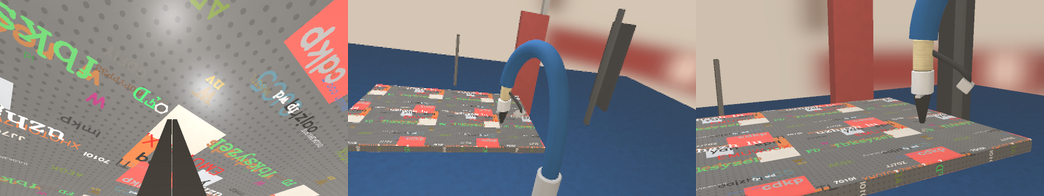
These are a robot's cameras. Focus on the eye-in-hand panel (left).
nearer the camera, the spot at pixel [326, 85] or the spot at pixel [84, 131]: The spot at pixel [326, 85]
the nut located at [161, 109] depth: 14 cm
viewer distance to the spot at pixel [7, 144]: 18 cm
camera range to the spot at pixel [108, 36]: 10 cm
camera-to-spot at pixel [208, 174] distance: 23 cm
